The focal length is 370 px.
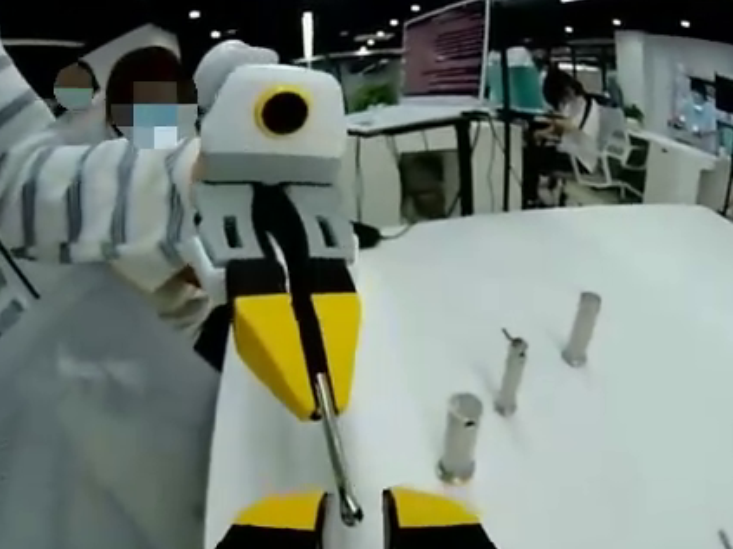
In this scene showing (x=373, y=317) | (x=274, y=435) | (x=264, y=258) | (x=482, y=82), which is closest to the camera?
(x=264, y=258)

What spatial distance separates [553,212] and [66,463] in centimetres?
75.6

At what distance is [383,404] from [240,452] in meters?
0.117

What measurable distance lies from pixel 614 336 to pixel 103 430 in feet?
1.481

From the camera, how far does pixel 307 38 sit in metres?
4.383

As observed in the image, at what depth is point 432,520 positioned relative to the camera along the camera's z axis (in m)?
0.078

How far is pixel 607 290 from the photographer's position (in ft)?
1.248

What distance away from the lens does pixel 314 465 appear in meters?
0.224

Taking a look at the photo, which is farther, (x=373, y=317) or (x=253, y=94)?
(x=373, y=317)

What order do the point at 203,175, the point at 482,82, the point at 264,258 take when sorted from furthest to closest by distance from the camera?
the point at 482,82
the point at 203,175
the point at 264,258

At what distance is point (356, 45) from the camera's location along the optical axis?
450.5cm

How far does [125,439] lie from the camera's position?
0.650 feet

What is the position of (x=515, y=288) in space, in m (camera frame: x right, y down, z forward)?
(0.172, 0.012, 0.401)

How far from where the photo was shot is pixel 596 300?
0.835ft

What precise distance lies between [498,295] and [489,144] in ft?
5.947

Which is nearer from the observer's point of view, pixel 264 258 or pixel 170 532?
pixel 264 258

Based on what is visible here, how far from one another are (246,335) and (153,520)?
18.2 cm

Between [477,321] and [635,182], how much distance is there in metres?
3.722

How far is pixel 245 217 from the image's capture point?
0.167 m

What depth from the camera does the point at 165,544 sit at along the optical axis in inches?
6.67

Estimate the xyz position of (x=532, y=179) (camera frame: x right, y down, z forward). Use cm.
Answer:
(105.1, -63.3, 212.1)

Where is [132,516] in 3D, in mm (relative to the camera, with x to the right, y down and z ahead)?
(-156, 156, 166)

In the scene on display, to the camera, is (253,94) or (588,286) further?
(588,286)
